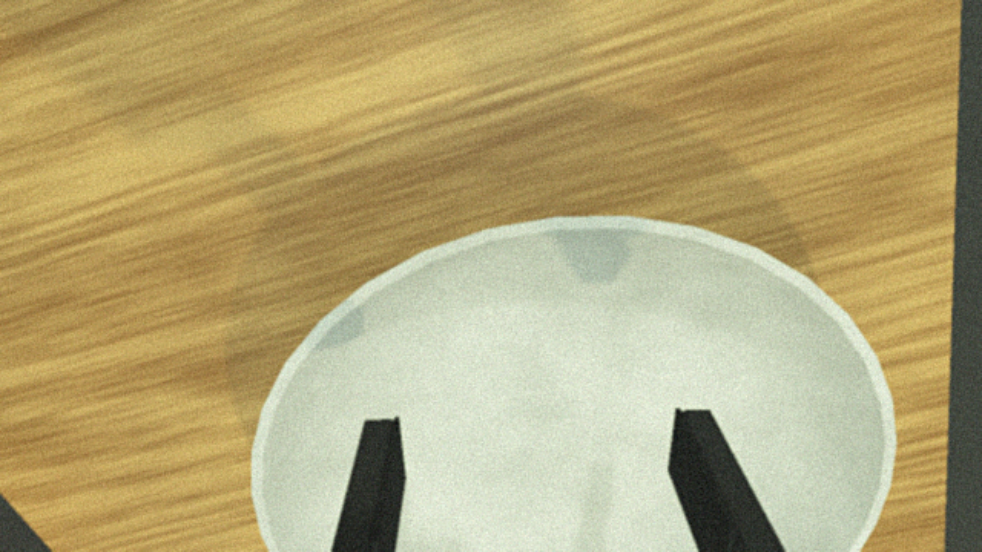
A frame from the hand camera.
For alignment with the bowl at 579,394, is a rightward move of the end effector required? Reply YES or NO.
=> YES
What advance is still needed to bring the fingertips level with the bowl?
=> 2.1 inches
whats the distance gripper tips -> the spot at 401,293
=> 2.0 inches
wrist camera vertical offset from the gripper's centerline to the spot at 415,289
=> Up 0.9 inches
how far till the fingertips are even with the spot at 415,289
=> 1.3 inches
